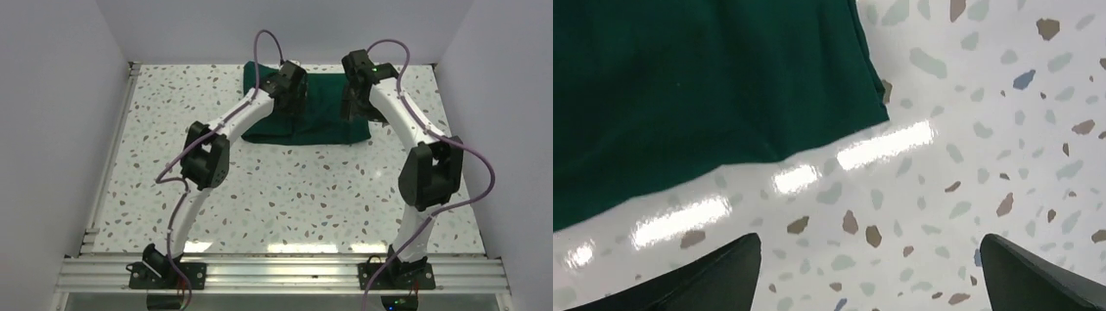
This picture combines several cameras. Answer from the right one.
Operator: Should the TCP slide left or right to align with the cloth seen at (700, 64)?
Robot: Left
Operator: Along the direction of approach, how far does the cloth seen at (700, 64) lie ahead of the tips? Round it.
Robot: About 5 in
